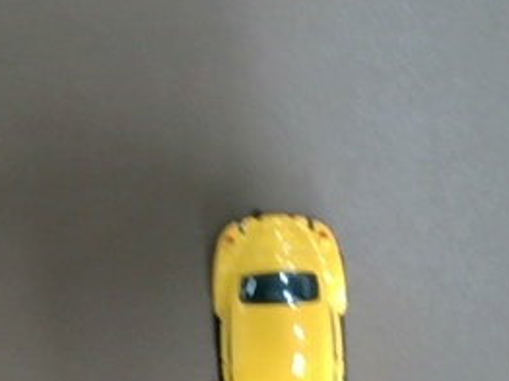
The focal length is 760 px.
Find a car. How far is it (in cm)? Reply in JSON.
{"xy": [280, 356], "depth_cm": 25.0}
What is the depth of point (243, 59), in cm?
27.0
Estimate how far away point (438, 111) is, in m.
0.27
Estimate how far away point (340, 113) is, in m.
0.27
